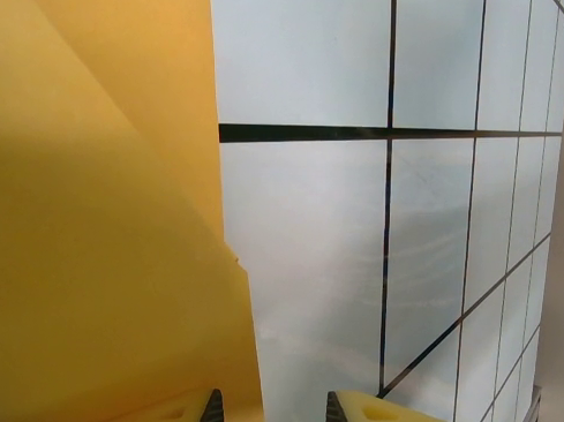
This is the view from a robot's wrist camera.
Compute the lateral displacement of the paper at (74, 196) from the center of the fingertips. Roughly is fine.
0.03 m left

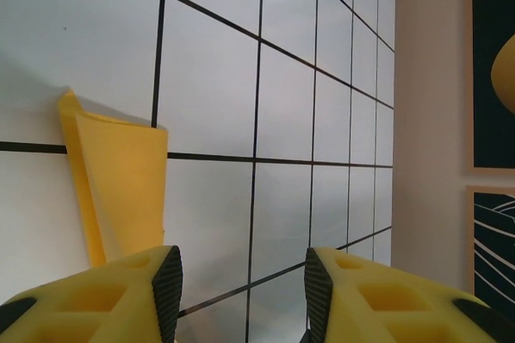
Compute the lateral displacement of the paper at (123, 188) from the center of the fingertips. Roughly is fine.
0.06 m left

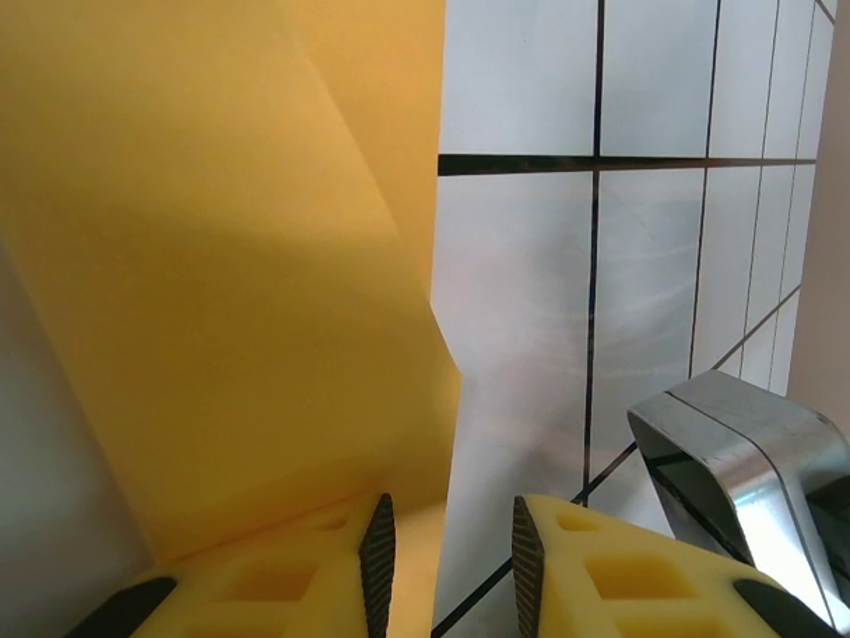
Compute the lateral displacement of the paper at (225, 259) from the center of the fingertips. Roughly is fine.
0.03 m left

